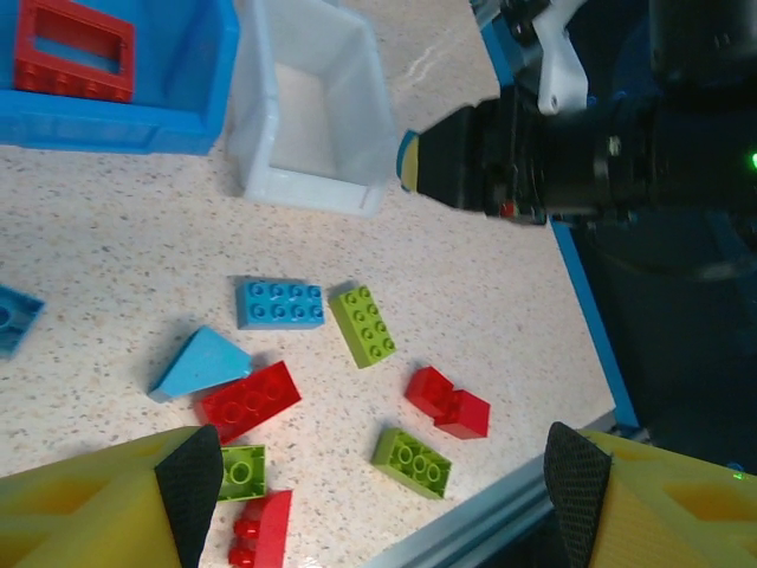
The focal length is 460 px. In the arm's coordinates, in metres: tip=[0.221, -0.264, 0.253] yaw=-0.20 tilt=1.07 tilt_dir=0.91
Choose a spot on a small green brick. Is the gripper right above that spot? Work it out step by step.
Small green brick: at (403, 458)
Where the gripper would land: (125, 477)
Gap right in the picture ≈ 0.197 m
Gap up in the picture ≈ 0.020 m
Picture right, in the arm's axes = (cos(yaw), sin(yaw)) = (cos(-0.20), sin(-0.20)) = (0.980, -0.199)
Picture up, in the arm's axes = (-sin(yaw), cos(yaw)) = (0.199, 0.980)
Move = gap right × picture right + gap up × picture up = 0.197 × (0.980, -0.199) + 0.020 × (0.199, 0.980) = (0.197, -0.020) m
Target = tip + move = (0.221, -0.264) + (0.197, -0.020) = (0.418, -0.284) m
Distance to move = √(0.197² + (-0.020)²) = 0.198 m
Lined up (within 0.02 m)? 0.198 ≥ 0.02, so no
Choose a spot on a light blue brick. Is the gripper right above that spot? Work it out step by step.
Light blue brick: at (269, 304)
Where the gripper would land: (125, 477)
Gap right in the picture ≈ 0.067 m
Gap up in the picture ≈ 0.119 m
Picture right, in the arm's axes = (cos(yaw), sin(yaw)) = (cos(-0.20), sin(-0.20)) = (0.980, -0.199)
Picture up, in the arm's axes = (-sin(yaw), cos(yaw)) = (0.199, 0.980)
Move = gap right × picture right + gap up × picture up = 0.067 × (0.980, -0.199) + 0.119 × (0.199, 0.980) = (0.089, 0.103) m
Target = tip + move = (0.221, -0.264) + (0.089, 0.103) = (0.310, -0.161) m
Distance to move = √(0.089² + 0.103²) = 0.136 m
Lined up (within 0.02 m)? 0.136 ≥ 0.02, so no
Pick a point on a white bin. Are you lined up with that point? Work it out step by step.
White bin: at (314, 135)
Where the gripper would land: (125, 477)
Gap right in the picture ≈ 0.098 m
Gap up in the picture ≈ 0.306 m
Picture right, in the arm's axes = (cos(yaw), sin(yaw)) = (cos(-0.20), sin(-0.20)) = (0.980, -0.199)
Picture up, in the arm's axes = (-sin(yaw), cos(yaw)) = (0.199, 0.980)
Move = gap right × picture right + gap up × picture up = 0.098 × (0.980, -0.199) + 0.306 × (0.199, 0.980) = (0.157, 0.280) m
Target = tip + move = (0.221, -0.264) + (0.157, 0.280) = (0.378, 0.016) m
Distance to move = √(0.157² + 0.280²) = 0.321 m
Lined up (within 0.02 m)? 0.321 ≥ 0.02, so no
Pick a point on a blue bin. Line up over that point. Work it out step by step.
Blue bin: at (187, 38)
Where the gripper would land: (125, 477)
Gap right in the picture ≈ -0.035 m (measured in the arm's xy plane; from this camera angle, the point appears right of the landing spot)
Gap up in the picture ≈ 0.273 m
Picture right, in the arm's axes = (cos(yaw), sin(yaw)) = (cos(-0.20), sin(-0.20)) = (0.980, -0.199)
Picture up, in the arm's axes = (-sin(yaw), cos(yaw)) = (0.199, 0.980)
Move = gap right × picture right + gap up × picture up = -0.035 × (0.980, -0.199) + 0.273 × (0.199, 0.980) = (0.020, 0.275) m
Target = tip + move = (0.221, -0.264) + (0.020, 0.275) = (0.241, 0.011) m
Distance to move = √(0.020² + 0.275²) = 0.276 m
Already lined up (within 0.02 m)? 0.276 ≥ 0.02, so no
